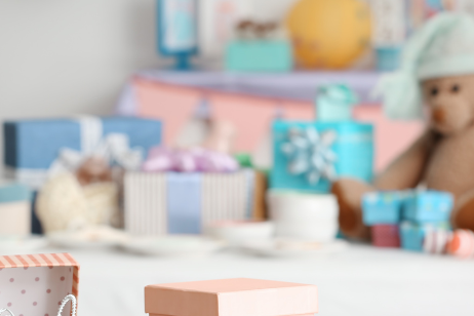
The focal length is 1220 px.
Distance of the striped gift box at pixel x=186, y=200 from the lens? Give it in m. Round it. Somewhere near 2.26 m.
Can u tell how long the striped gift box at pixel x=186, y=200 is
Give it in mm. Somewhere around 239 mm.
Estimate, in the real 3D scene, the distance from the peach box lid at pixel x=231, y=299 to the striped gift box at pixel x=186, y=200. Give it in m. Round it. Close to 1.16 m.
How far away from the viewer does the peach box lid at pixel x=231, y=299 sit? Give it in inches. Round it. Its depth is about 44 in.
